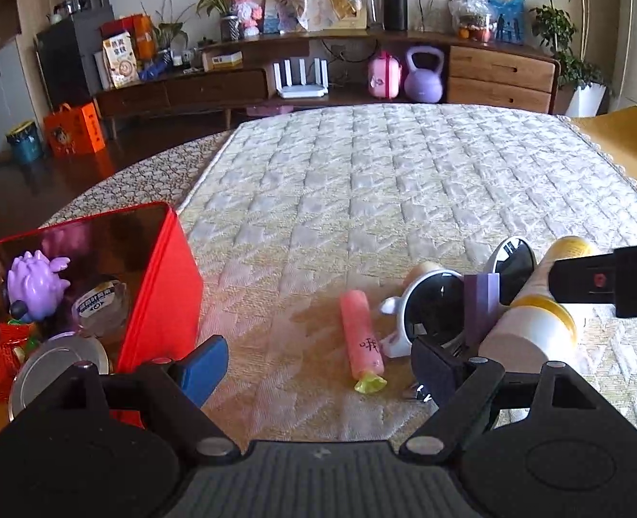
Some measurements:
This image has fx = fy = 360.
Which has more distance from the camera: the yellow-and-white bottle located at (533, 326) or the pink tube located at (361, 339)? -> the pink tube
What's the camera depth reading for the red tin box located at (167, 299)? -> 166 millimeters
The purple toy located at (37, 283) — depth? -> 186 millimeters
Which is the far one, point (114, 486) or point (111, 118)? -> point (111, 118)
